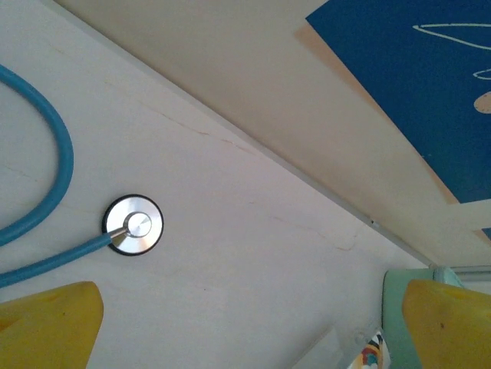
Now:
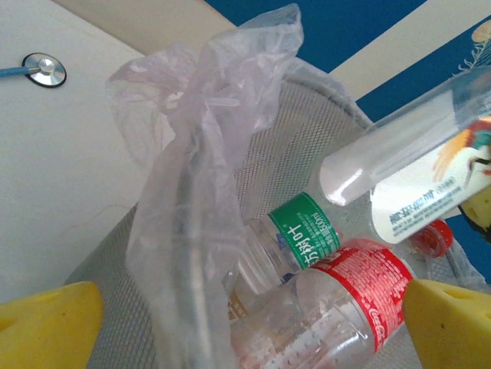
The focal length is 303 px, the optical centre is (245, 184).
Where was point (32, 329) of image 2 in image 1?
on the gripper
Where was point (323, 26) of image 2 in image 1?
out of view
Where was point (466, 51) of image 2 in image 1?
out of view
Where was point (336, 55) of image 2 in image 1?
out of view
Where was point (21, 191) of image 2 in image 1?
out of view
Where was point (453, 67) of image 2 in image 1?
out of view
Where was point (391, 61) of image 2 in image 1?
out of view
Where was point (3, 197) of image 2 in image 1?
out of view
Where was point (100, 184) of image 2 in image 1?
out of view
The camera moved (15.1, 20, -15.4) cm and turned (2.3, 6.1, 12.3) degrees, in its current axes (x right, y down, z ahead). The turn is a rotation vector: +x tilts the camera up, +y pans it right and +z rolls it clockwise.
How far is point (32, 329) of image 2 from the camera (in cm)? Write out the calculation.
In image 1: it moves with the camera, so can't triangulate
Depth by eye ≈ 6.7 cm
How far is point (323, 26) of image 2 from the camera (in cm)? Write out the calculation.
In image 1: out of view, so can't triangulate
Depth by eye ≈ 54.3 cm
